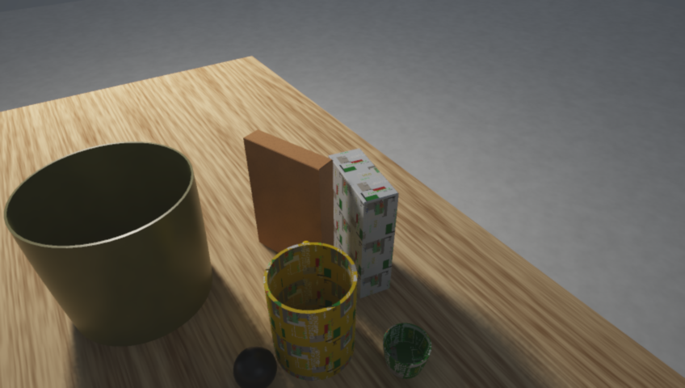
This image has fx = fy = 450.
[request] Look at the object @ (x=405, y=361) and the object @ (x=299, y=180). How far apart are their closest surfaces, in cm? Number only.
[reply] 12.3
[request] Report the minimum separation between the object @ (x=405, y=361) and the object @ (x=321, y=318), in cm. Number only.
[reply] 3.0
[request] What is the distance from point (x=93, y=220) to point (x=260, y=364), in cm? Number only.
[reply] 29.0
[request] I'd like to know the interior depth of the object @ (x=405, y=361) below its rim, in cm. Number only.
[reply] 2.8
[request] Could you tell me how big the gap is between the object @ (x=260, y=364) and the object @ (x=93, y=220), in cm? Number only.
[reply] 9.2
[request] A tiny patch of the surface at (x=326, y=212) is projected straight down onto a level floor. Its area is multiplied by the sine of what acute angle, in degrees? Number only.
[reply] 0
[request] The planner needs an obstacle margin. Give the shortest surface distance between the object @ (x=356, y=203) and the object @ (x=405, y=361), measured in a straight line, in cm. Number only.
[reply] 7.0
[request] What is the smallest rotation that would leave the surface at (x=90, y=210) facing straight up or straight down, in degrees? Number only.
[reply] 87
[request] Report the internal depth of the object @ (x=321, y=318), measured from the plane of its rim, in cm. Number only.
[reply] 10.1
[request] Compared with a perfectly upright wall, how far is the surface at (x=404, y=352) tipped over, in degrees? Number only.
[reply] 90
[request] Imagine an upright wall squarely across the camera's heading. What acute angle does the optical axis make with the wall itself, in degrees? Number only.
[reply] 52
